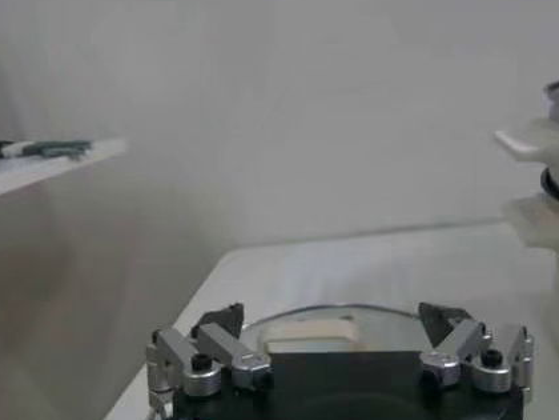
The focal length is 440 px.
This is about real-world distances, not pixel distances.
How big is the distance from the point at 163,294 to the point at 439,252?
48.9cm

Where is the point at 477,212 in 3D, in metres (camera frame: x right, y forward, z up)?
(0.304, 0.651, -0.004)

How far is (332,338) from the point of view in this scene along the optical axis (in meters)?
0.32

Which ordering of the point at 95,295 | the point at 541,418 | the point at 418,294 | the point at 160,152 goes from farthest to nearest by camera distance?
1. the point at 95,295
2. the point at 160,152
3. the point at 418,294
4. the point at 541,418

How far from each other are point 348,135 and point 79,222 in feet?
1.61

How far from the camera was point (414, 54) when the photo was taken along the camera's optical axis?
600 mm

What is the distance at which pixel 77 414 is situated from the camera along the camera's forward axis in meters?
0.93

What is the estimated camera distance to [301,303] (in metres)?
0.52

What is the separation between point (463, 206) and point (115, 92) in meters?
0.57

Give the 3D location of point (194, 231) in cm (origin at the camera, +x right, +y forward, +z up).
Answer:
(-14.1, 75.1, -3.6)

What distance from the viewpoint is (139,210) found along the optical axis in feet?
2.49

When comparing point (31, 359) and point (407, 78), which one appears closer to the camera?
point (407, 78)

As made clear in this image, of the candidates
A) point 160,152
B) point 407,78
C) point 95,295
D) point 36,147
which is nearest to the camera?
point 36,147

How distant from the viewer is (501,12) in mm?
562

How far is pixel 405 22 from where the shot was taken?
1.936ft

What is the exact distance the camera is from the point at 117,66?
0.69 meters

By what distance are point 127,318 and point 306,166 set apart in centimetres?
44.9

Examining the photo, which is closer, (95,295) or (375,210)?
(375,210)

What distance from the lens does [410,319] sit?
43.8 cm

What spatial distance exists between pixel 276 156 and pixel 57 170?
312 millimetres

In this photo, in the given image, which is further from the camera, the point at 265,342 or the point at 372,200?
the point at 372,200

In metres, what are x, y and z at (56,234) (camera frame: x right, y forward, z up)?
(-0.395, 0.804, -0.043)

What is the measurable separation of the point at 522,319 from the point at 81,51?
70.6cm
